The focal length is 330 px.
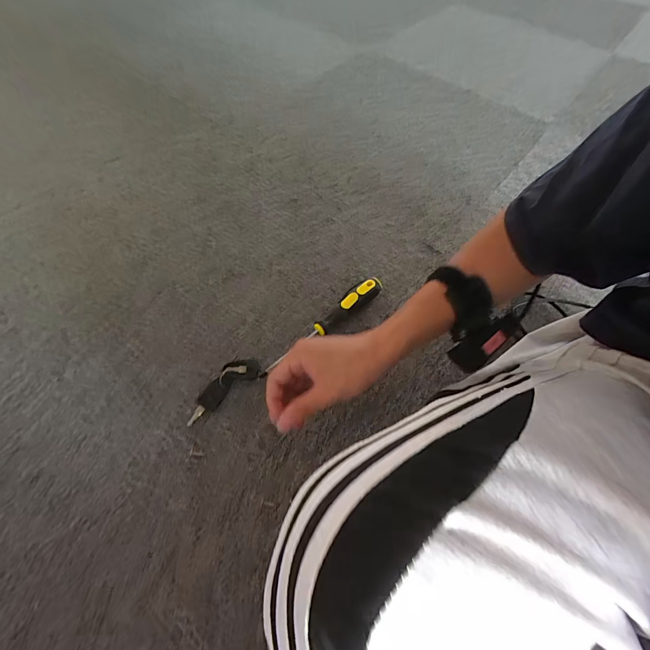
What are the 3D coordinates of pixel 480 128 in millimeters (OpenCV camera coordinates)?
(322, -406, 688)

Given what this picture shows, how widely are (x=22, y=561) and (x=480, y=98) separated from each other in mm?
1058

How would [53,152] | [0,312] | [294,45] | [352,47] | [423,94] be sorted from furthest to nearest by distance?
1. [294,45]
2. [352,47]
3. [423,94]
4. [53,152]
5. [0,312]

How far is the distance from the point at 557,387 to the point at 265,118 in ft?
2.292

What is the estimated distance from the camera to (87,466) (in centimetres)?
35.2

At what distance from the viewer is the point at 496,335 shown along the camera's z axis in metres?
0.321

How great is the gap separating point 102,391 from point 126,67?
0.759 meters

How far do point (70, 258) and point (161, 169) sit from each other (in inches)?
8.65

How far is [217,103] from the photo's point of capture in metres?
0.674

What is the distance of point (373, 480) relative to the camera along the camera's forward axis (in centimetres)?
16.2

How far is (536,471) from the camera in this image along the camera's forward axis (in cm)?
17.4

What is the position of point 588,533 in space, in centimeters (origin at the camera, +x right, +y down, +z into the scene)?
(13.0, 10.3, 16.4)

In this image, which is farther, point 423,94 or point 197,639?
point 423,94

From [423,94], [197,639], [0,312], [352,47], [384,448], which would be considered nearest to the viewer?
[384,448]

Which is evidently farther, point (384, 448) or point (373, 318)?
point (373, 318)

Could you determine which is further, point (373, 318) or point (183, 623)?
point (373, 318)

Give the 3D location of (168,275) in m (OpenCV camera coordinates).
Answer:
(-0.223, -0.070, 0.474)

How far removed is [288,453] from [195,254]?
1.048ft

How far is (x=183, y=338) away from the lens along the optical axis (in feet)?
1.413

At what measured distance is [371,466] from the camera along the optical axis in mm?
172

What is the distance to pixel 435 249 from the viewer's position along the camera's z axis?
52.5cm

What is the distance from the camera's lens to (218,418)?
15.04 inches

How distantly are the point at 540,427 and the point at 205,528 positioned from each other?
12.29 inches
